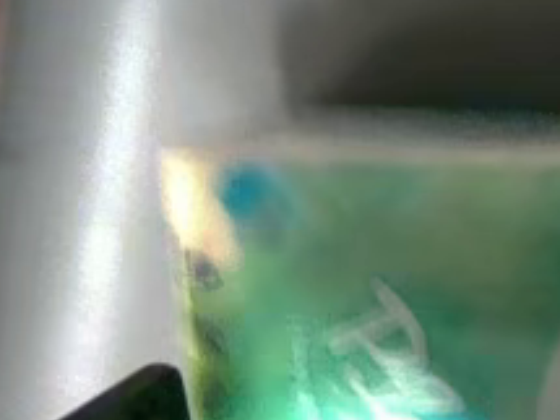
the surface at x=29, y=118 observed depth - 143 mm
Distance (the surface at x=449, y=301, the surface at x=92, y=170) - 76 mm
camera depth of the surface at x=449, y=301 - 86 mm
distance camera to the surface at x=9, y=345 - 158 mm
distance to the surface at x=92, y=170 minus distance to the surface at x=459, y=71 - 34 mm
lens-to-surface at x=415, y=280 distance - 88 mm
lens-to-surface at x=530, y=176 distance - 79 mm
straight-line distance the surface at x=530, y=176 to the surface at x=29, y=118 - 89 mm
